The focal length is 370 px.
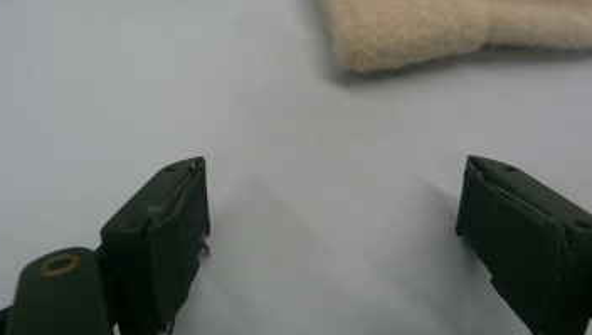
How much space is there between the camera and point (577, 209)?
0.07 metres

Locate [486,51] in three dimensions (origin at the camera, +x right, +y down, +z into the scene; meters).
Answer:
(0.073, -0.044, 0.137)

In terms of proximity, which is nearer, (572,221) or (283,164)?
(572,221)

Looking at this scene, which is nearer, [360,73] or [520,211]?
[520,211]

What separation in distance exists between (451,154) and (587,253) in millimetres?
61

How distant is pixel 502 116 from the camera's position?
0.405 ft

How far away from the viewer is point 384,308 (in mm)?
97

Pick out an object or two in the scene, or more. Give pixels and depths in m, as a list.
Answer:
- cream glove (485, 9): 0.122 m

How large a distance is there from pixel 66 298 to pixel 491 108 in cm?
13.0

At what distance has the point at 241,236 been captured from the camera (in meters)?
0.11

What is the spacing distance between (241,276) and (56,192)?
2.56 inches

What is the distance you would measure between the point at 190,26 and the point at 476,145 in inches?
4.62

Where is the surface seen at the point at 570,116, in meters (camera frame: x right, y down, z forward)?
(0.095, -0.017, 0.123)

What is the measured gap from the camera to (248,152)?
0.12 metres

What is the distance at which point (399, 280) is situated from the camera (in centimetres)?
10.1

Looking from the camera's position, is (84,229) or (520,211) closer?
(520,211)

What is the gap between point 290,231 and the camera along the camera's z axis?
0.353ft

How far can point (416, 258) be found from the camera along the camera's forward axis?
10.3 cm
